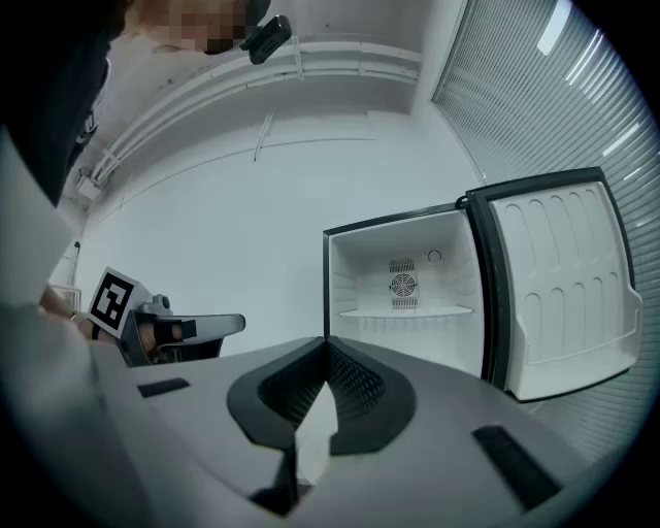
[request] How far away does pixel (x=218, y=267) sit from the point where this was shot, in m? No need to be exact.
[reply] Approx. 0.88 m
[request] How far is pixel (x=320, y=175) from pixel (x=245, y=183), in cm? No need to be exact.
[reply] Approx. 56 cm
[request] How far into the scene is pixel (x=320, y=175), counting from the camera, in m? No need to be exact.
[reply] Approx. 0.95 m
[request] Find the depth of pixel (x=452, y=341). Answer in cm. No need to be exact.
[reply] Approx. 41 cm
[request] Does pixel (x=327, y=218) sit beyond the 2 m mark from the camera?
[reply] No
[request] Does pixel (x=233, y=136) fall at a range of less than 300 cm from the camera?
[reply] Yes
